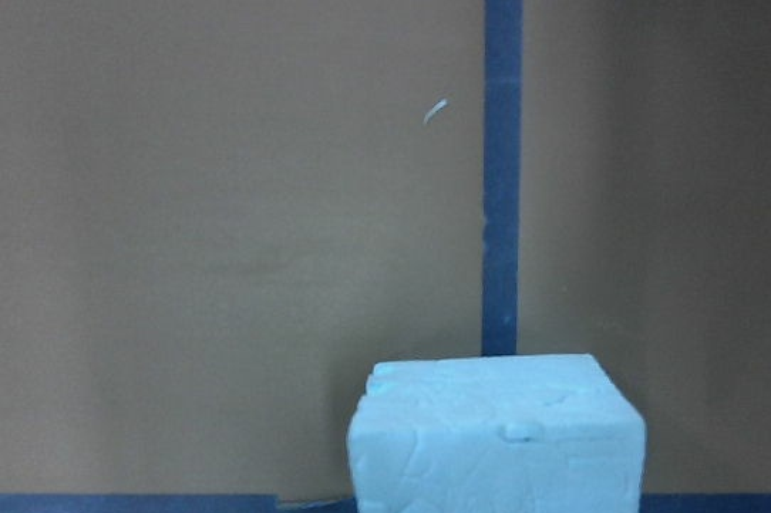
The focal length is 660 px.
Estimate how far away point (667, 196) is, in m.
0.180
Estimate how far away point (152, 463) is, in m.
0.193
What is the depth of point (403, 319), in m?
0.186
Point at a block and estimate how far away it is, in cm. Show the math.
Position in the image: (498, 465)
Endpoints: (359, 506), (637, 506)
Apparent size = 637 − 359 = 278 px
Real size ≈ 5.5 cm
Distance from the camera = focal length × real size ÷ apparent size = 660 × 5.5 ÷ 278 = 13.1 cm
